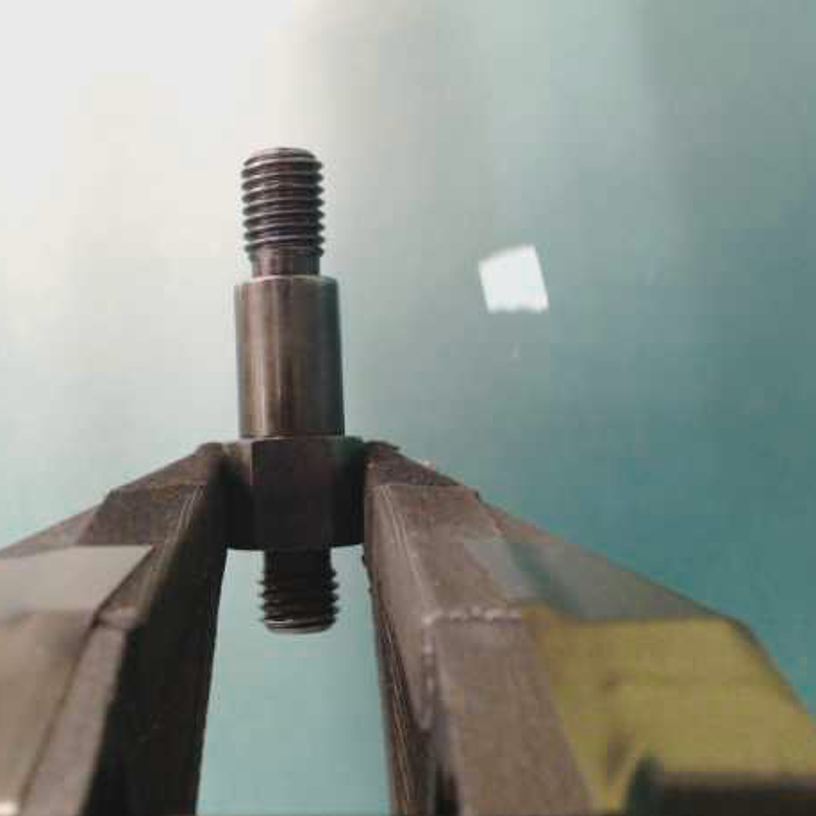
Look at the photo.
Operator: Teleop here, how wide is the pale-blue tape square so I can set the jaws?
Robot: About 1.2 centimetres
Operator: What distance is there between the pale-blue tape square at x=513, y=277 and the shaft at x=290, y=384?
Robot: About 8.7 centimetres
